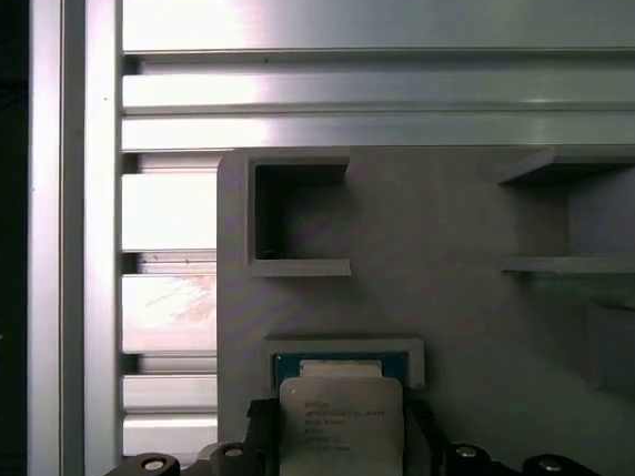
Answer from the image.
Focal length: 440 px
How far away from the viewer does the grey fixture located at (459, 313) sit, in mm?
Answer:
About 168mm from the camera.
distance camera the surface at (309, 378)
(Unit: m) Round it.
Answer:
About 0.15m from the camera.
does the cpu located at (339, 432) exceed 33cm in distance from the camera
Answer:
Nope
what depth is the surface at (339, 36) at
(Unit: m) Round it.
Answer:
Depth: 0.18m.
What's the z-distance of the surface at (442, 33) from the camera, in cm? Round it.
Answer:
Around 18cm.
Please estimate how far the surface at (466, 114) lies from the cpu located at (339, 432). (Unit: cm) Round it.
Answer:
I get 13cm.
